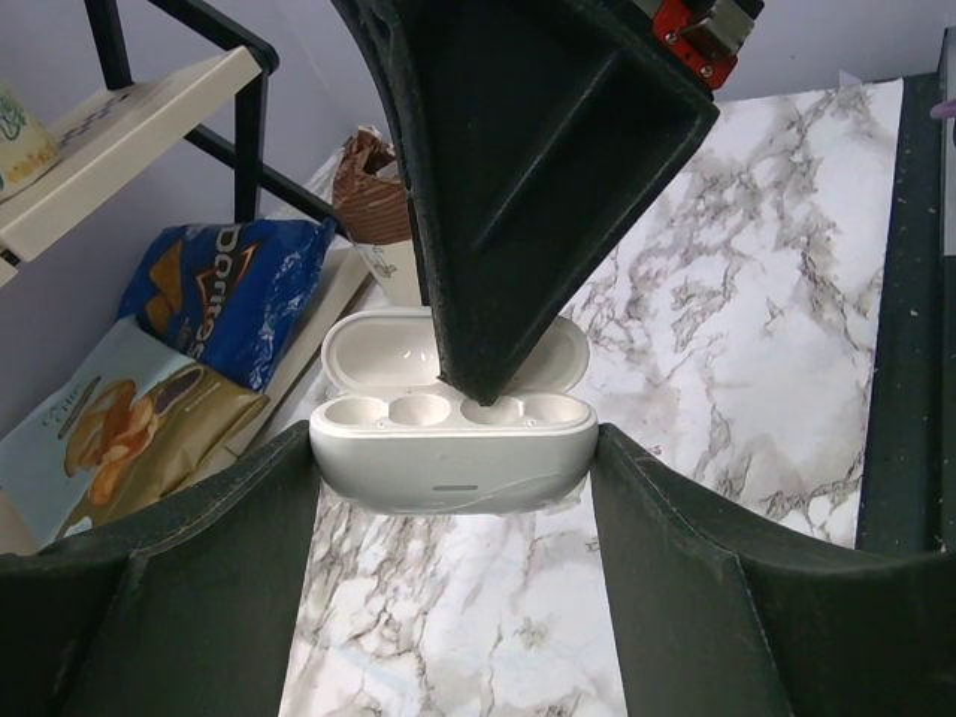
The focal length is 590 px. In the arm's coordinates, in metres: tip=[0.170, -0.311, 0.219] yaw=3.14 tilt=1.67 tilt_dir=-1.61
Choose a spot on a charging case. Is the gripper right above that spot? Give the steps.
Charging case: at (404, 447)
Spot straight below the gripper: (457, 439)
Offset right in the image ~ -0.005 m
Offset up in the image ~ -0.016 m
Image right, in the arm's axes = (cos(yaw), sin(yaw)) = (cos(3.14), sin(3.14)) = (-1.000, 0.002)
Image up, in the arm's axes = (-sin(yaw), cos(yaw)) = (-0.002, -1.000)
Move = offset right * image right + offset up * image up = -0.005 * (-1.000, 0.002) + (-0.016) * (-0.002, -1.000) = (0.005, 0.016) m
Target = tip + move = (0.170, -0.311) + (0.005, 0.016) = (0.175, -0.295) m
Length of the move = sqrt(0.005**2 + 0.016**2) = 0.017 m
Lined up (within 0.02 m)? 0.017 < 0.02, so yes
